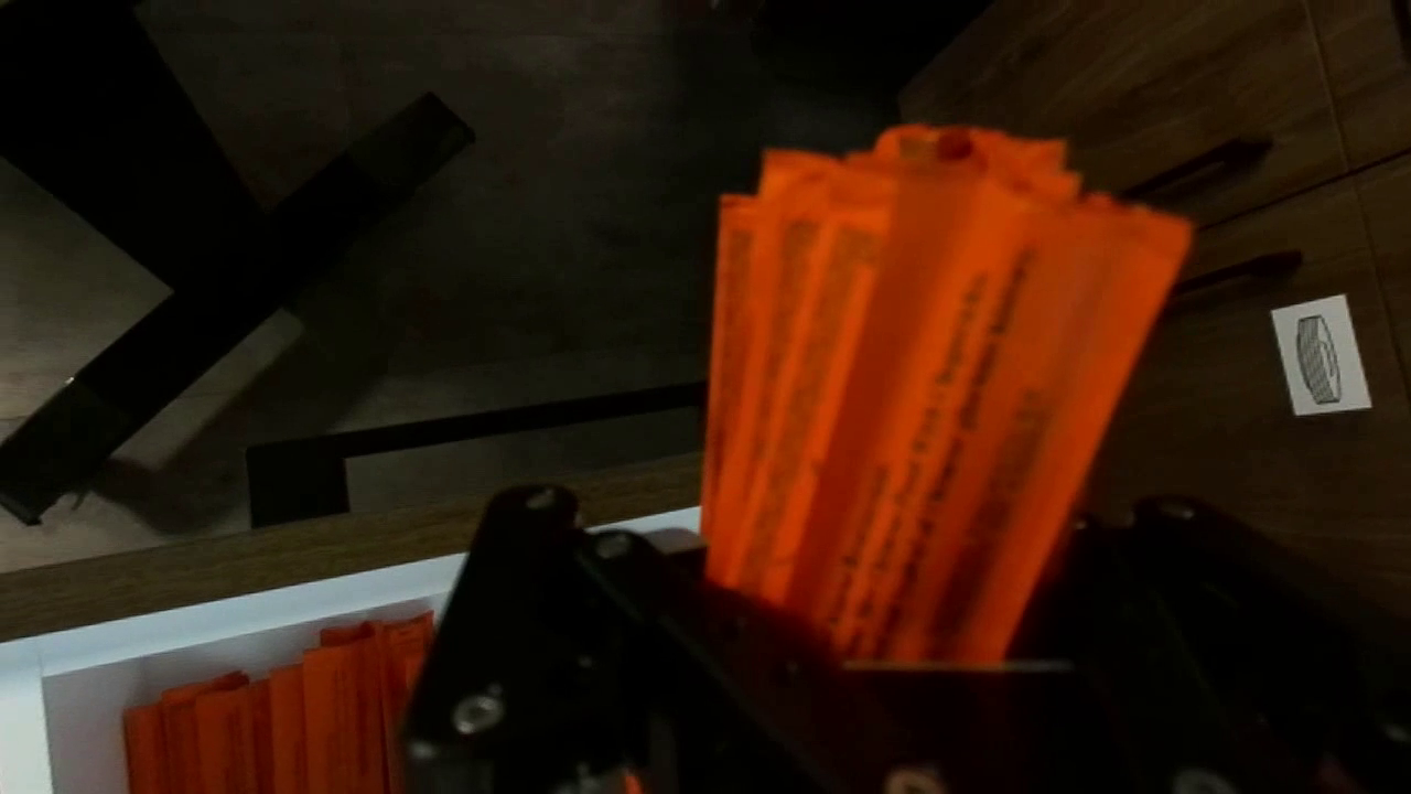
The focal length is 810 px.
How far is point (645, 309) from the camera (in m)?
1.196
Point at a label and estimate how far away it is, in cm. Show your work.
Position in the image: (1321, 356)
Endpoints: (1308, 302), (1333, 412)
Apparent size = sqrt((1333 - 1308)^2 + (412 - 302)^2) = 113 px
Physical size ≈ 9.8 cm
Distance from the camera = focal length * physical size / apparent size = 810 * 9.8 / 113 = 70.2 cm
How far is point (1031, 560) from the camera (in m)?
0.111
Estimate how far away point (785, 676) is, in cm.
8.6
